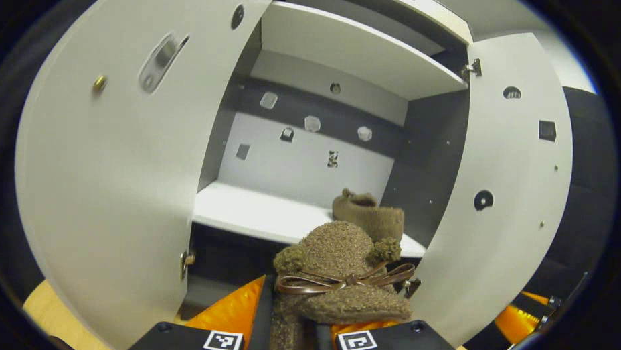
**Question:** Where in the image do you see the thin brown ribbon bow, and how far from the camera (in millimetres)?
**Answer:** (352,281), 89 millimeters

